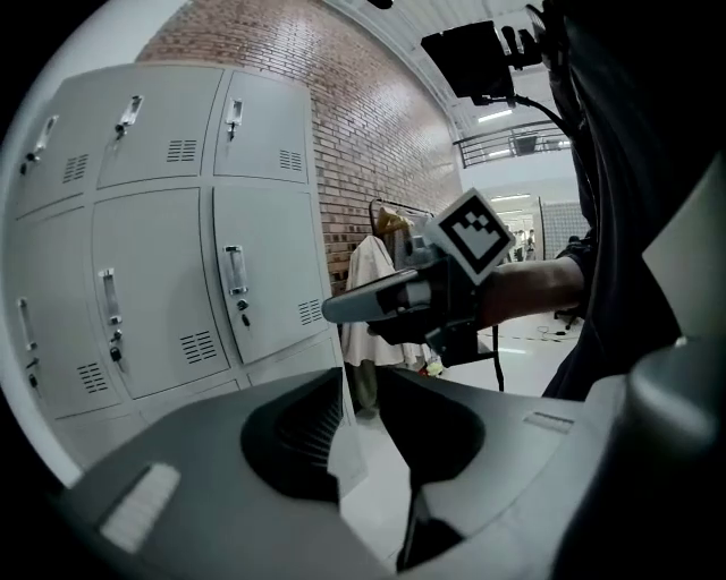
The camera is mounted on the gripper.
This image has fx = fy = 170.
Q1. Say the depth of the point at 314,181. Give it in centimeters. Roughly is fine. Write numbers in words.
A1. Forty-seven centimetres.

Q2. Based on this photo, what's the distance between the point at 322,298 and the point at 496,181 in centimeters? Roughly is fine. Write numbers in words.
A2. Four hundred seventy-one centimetres.

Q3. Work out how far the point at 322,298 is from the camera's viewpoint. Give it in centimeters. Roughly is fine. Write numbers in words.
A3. Fifty centimetres.

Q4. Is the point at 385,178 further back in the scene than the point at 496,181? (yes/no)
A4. No.

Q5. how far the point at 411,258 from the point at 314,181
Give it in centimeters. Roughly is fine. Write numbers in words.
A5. Forty-six centimetres.

